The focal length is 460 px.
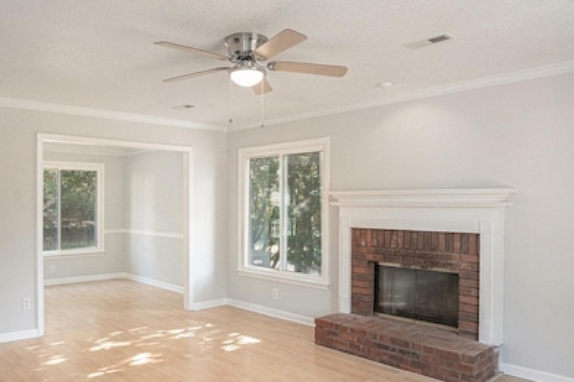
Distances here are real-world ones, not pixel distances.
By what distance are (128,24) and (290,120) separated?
327cm

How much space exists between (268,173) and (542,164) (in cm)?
341

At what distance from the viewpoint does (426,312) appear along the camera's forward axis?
474 cm

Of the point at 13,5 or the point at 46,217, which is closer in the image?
the point at 13,5

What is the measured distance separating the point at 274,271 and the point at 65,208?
491 cm

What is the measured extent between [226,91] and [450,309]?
122 inches

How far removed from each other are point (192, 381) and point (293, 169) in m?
3.12

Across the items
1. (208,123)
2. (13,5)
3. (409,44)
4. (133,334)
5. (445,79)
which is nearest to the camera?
(13,5)

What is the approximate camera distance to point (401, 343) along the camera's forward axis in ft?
13.9

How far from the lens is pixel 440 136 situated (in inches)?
185

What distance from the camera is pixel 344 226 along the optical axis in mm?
5315

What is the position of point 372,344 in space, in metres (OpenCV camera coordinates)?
(0.82, 1.50, 4.44)

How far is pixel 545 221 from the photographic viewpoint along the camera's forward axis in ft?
13.2

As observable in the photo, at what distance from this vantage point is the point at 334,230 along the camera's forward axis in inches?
219

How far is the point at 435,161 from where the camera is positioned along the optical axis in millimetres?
4727

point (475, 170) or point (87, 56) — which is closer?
point (87, 56)

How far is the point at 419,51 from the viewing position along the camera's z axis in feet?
11.8

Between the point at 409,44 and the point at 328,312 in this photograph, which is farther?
the point at 328,312

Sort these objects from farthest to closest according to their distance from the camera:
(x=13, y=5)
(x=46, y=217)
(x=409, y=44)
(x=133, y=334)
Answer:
1. (x=46, y=217)
2. (x=133, y=334)
3. (x=409, y=44)
4. (x=13, y=5)

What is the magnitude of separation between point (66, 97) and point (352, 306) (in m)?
3.89

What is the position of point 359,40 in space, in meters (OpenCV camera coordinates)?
(0.50, -1.04, 3.32)

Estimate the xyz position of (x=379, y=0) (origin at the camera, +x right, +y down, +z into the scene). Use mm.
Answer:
(520, -1070, 2710)

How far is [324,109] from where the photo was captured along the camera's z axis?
5603 mm
